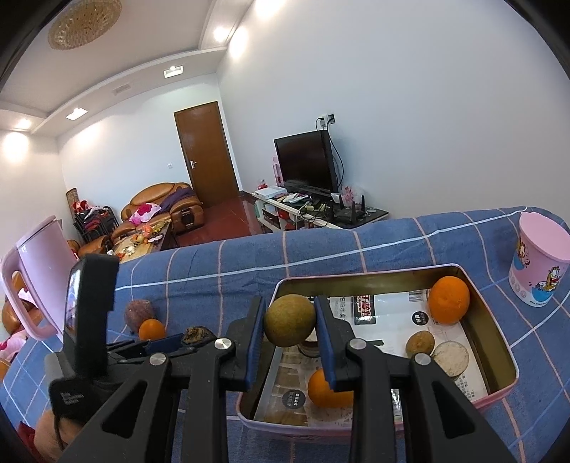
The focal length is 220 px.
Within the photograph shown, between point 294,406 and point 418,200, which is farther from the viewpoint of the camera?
point 418,200

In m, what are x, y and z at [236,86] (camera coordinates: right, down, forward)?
(-0.772, -2.439, 2.646)

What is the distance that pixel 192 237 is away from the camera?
2890mm

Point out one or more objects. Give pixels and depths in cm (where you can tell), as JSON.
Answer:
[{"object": "green-brown fruit", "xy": [289, 320], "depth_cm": 10.2}, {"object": "pink tin", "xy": [499, 342]}]

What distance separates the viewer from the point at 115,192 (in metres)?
3.127

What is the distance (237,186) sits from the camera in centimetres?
434.0

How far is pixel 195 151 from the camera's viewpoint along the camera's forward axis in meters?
3.693

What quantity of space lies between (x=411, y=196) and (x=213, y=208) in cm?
365.6

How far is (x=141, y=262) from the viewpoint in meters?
0.323

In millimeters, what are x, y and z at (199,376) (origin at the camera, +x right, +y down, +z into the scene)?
(-28, 42, 57)

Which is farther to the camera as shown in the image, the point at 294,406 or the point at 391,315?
the point at 391,315

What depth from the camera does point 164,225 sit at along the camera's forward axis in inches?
80.33

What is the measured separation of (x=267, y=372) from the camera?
175mm

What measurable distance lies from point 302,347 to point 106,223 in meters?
4.226

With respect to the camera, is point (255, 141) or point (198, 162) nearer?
point (255, 141)

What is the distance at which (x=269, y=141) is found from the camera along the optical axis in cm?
241.7

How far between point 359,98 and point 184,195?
303.9 centimetres

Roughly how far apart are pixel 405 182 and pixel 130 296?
50.96 inches
